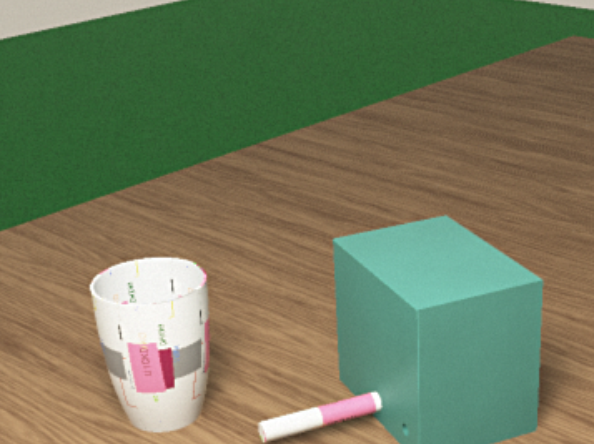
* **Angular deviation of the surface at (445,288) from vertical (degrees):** 90°
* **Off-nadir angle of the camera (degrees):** 68°
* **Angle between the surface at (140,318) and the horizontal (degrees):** 90°
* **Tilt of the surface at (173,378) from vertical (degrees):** 7°
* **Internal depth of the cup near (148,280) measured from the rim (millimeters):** 77 millimeters
